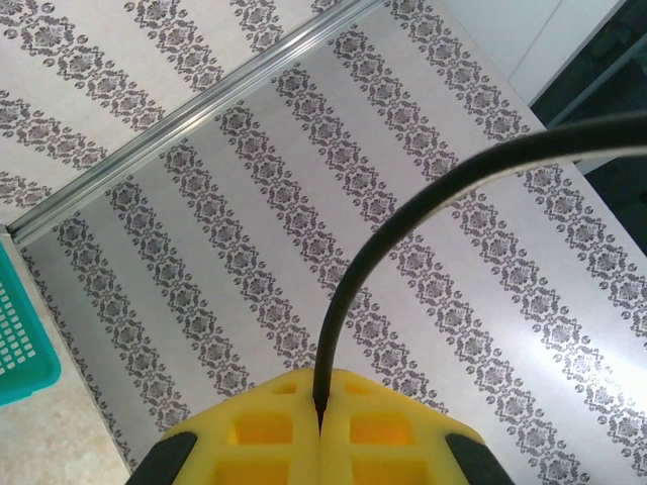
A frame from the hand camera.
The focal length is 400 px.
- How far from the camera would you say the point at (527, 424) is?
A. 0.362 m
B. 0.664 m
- B
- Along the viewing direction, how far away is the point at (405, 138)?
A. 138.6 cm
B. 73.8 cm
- B
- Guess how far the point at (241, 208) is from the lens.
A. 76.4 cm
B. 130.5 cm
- A
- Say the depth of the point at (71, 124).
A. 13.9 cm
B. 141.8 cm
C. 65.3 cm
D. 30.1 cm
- C
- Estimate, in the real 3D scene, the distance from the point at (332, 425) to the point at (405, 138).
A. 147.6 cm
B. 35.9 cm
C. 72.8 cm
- C
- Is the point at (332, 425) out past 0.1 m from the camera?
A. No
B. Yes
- A
